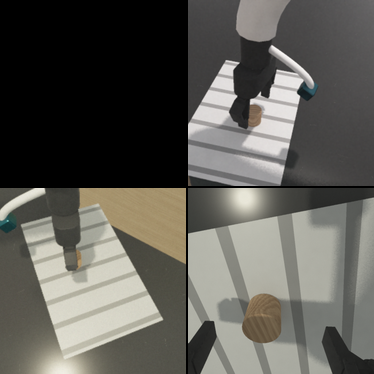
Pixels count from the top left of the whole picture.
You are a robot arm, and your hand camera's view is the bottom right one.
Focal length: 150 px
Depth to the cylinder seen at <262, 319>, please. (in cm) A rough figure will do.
14 centimetres.
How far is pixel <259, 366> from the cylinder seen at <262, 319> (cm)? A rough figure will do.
13 centimetres.
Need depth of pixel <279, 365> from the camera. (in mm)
229 millimetres.
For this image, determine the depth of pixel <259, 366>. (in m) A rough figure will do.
0.23 metres.
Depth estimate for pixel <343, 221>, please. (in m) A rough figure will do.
0.14 metres.
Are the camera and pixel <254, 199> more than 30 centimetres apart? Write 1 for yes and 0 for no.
0
